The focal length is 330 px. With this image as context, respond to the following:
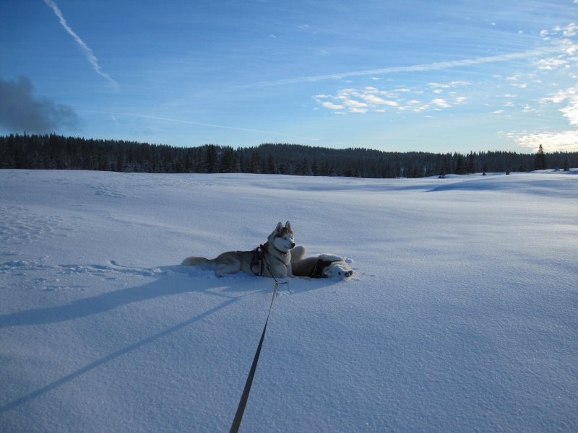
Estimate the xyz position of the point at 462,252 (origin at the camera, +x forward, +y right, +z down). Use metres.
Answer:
(6.16, 3.22, 0.67)

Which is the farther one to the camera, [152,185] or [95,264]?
[152,185]

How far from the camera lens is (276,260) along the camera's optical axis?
527 centimetres

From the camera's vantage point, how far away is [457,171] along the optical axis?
64.5 metres

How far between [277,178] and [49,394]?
26327mm

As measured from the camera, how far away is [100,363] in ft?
8.31

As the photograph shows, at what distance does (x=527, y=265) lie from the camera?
492 cm

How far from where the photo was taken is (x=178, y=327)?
3.18 metres

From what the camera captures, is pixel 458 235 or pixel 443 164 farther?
pixel 443 164

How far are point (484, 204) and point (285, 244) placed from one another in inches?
481

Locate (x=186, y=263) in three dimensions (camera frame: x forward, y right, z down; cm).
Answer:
(529, -164, 75)

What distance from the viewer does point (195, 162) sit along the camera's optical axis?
6488 cm

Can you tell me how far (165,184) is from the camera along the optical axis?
16.5 meters

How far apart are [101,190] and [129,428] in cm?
1299

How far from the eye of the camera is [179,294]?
407 centimetres

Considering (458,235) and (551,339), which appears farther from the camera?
(458,235)

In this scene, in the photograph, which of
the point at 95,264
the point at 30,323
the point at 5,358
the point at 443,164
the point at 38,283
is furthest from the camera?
the point at 443,164

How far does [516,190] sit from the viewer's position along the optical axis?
1920 centimetres

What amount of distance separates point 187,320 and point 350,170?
65496 mm

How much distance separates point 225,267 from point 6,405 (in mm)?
3215

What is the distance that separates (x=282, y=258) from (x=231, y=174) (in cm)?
2572

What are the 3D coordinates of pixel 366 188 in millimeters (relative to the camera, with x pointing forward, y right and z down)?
(24344, 5722, -2049)

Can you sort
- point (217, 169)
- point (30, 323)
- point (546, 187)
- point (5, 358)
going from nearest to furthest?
1. point (5, 358)
2. point (30, 323)
3. point (546, 187)
4. point (217, 169)
